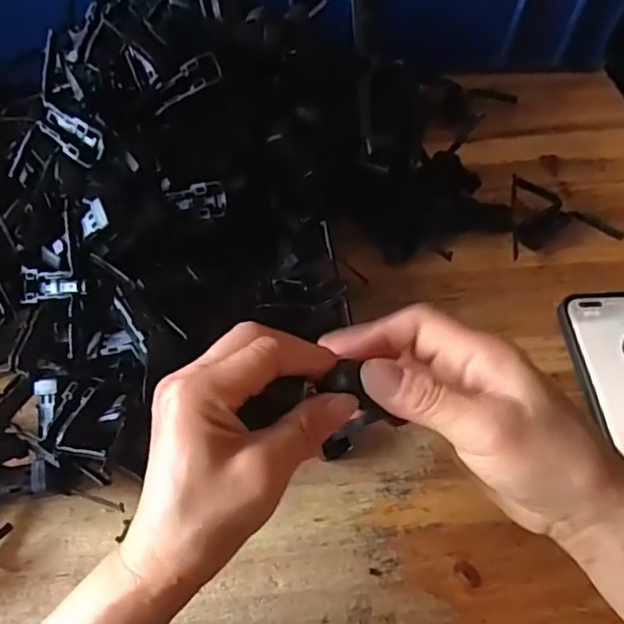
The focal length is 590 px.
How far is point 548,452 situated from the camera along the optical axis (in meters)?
0.236

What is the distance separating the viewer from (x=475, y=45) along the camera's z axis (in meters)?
0.593

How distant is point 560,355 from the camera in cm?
40.5

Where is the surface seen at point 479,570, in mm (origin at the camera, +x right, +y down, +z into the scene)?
(88, 140, 315)

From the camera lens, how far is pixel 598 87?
0.588 meters

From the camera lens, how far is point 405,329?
0.915 ft

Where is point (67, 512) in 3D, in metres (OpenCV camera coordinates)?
(-0.142, 0.117, 0.316)

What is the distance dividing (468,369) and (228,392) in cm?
10.7

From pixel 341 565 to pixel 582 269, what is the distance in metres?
0.278

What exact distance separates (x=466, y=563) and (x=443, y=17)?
484mm

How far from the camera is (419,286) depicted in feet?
1.436

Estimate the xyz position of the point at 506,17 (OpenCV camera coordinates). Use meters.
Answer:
(0.162, -0.248, 0.568)

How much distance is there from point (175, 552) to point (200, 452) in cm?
4.0

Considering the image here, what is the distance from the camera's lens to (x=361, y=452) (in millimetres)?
352

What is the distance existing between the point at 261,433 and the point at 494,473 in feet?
0.318

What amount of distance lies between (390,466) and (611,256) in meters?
0.241

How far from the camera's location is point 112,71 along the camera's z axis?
1.218 ft

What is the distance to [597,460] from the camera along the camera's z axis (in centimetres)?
24.0
